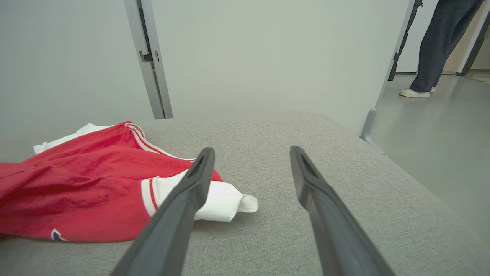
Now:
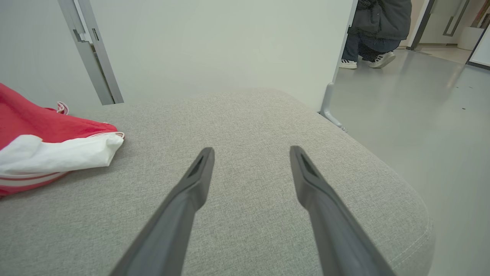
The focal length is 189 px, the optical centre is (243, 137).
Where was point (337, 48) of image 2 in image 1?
[382, 74]
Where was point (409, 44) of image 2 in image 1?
[459, 70]
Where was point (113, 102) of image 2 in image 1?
[163, 115]
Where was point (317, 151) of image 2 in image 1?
[369, 182]
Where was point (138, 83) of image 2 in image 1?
[186, 100]
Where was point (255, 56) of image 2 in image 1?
[296, 79]
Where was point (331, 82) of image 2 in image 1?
[374, 108]
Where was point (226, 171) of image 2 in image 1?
[276, 193]
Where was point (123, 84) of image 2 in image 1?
[173, 100]
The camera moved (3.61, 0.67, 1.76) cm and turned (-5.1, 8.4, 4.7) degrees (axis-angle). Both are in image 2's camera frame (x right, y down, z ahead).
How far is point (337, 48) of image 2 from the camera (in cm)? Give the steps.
Match in image 1: (382, 74)
Lens distortion: small
With the camera's turn undone = (382, 74) rotated by (5.1, -8.4, -4.7) degrees = (341, 52)
Disparity in x = 341 - 337 = 4 px, too small to triangulate
Estimated depth ≈ 89.2 cm
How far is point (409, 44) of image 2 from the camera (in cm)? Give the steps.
Match in image 1: (459, 70)
Lens distortion: too large to triangulate
Estimated depth ≈ 329.8 cm
